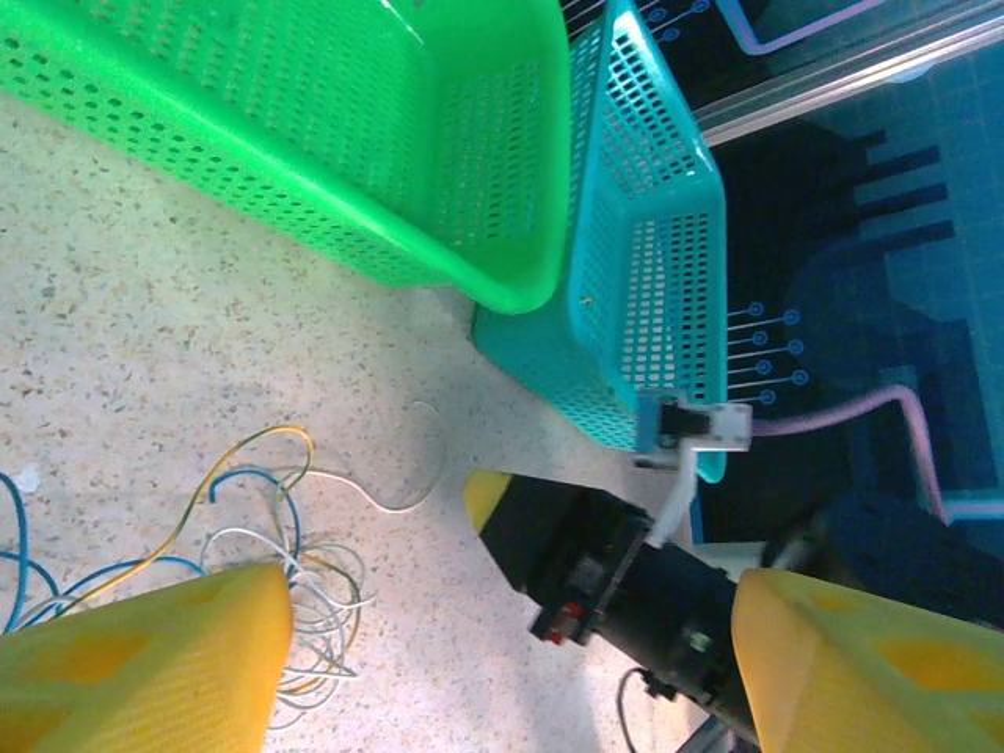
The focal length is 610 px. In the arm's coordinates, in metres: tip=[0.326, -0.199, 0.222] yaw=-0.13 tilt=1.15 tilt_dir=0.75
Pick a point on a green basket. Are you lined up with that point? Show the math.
Green basket: at (388, 132)
Spot straight below the gripper: (23, 576)
Offset right in the picture ≈ 0.138 m
Offset up in the picture ≈ 0.270 m
Picture right, in the arm's axes = (cos(yaw), sin(yaw)) = (cos(-0.13), sin(-0.13)) = (0.992, -0.130)
Picture up, in the arm's axes = (-sin(yaw), cos(yaw)) = (0.130, 0.992)
Move = offset right * picture right + offset up * picture up = 0.138 * (0.992, -0.130) + 0.270 * (0.130, 0.992) = (0.172, 0.250) m
Target = tip + move = (0.326, -0.199) + (0.172, 0.250) = (0.498, 0.051) m
Length of the move = sqrt(0.172^2 + 0.250^2) = 0.303 m
Lined up (within 0.02 m)? 0.303 >= 0.02, so no
